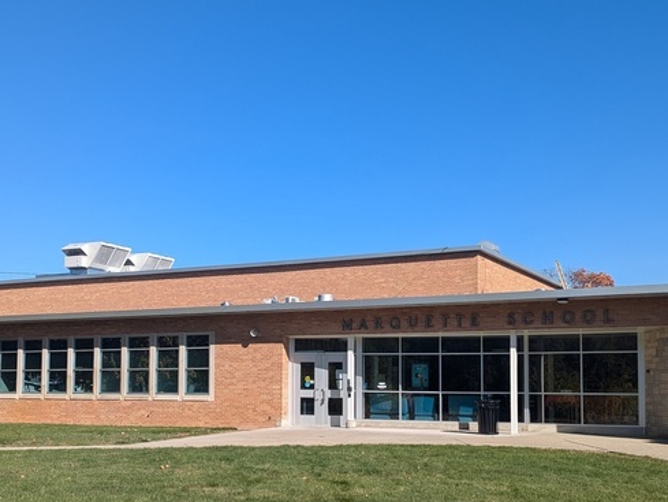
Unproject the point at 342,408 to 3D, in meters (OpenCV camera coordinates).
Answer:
(0.21, 4.20, 26.78)

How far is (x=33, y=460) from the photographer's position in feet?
53.1

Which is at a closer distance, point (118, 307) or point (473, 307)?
point (473, 307)

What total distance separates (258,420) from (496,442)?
868 cm

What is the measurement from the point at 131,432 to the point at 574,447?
10.9m

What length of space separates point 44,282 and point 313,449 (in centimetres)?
2344

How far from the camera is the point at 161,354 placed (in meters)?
29.2

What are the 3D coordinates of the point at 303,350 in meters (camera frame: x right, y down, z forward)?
(-0.83, 2.74, 27.47)

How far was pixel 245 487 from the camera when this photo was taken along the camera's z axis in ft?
42.1

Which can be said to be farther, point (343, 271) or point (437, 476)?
point (343, 271)

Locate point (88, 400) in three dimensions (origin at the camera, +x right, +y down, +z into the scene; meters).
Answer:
(-7.47, 4.53, 30.08)

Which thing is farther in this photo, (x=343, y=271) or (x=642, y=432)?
(x=343, y=271)

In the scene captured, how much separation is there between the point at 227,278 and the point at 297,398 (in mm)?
8235

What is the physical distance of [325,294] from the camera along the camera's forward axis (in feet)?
95.7

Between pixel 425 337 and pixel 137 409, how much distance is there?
8.95 meters

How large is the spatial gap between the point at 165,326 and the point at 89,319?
2700 millimetres

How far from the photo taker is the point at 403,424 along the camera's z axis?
86.2ft

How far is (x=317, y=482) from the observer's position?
13291mm

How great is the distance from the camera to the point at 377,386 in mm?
26840

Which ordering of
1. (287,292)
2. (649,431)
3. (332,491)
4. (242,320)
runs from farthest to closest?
(287,292) → (242,320) → (649,431) → (332,491)

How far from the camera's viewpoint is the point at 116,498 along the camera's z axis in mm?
11848

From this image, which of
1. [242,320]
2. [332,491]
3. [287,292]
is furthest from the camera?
[287,292]

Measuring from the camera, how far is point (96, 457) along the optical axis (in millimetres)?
16721
